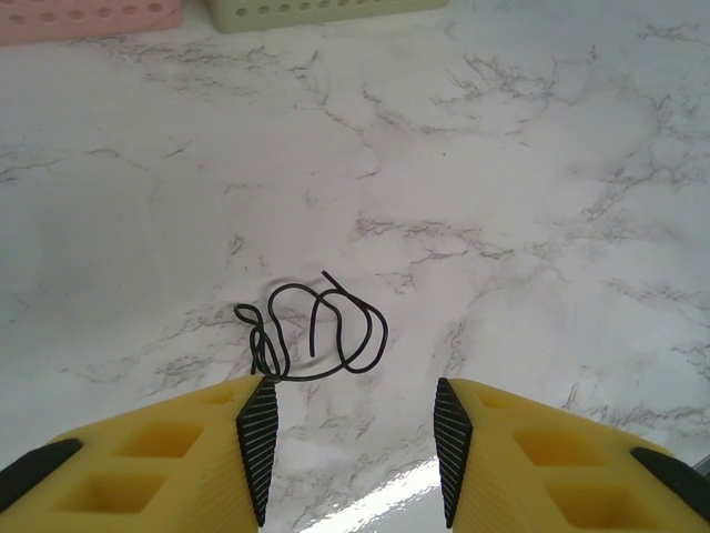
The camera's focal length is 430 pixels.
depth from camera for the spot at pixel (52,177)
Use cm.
25.1 cm
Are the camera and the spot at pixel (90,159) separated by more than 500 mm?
no
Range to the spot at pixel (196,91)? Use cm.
28.7 cm
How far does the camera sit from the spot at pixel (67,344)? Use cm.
23.5 cm
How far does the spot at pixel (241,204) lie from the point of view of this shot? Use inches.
11.0 in
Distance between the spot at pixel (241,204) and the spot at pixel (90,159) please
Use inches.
3.6 in
